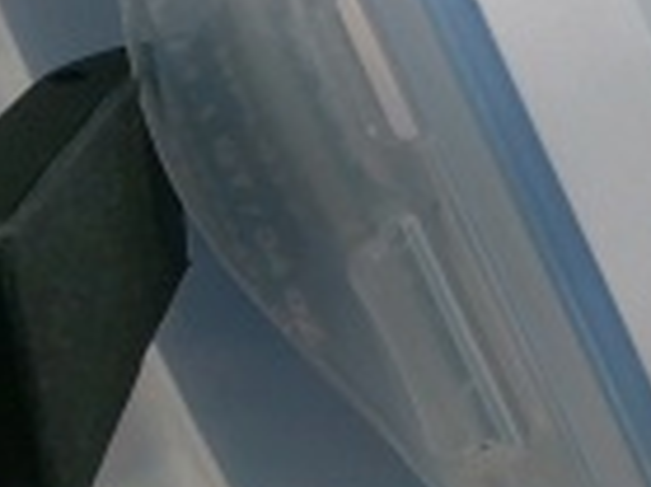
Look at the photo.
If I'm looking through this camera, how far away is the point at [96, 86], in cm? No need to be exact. 9
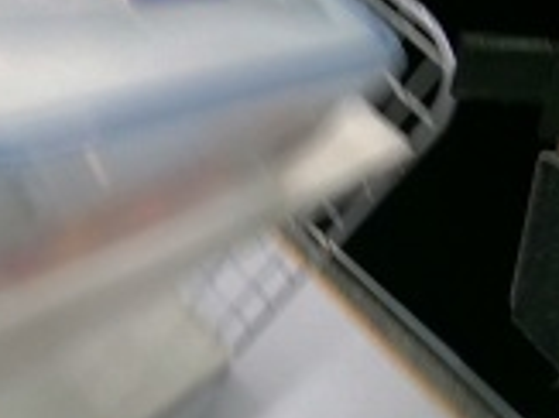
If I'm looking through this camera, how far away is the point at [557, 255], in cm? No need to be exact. 10
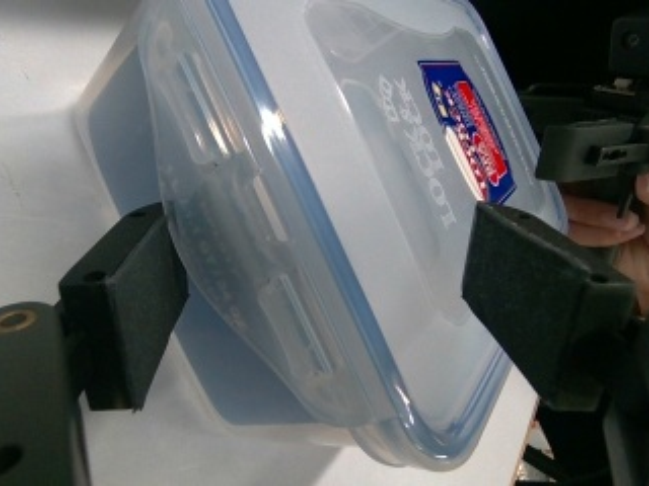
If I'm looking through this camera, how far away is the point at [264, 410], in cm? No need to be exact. 11
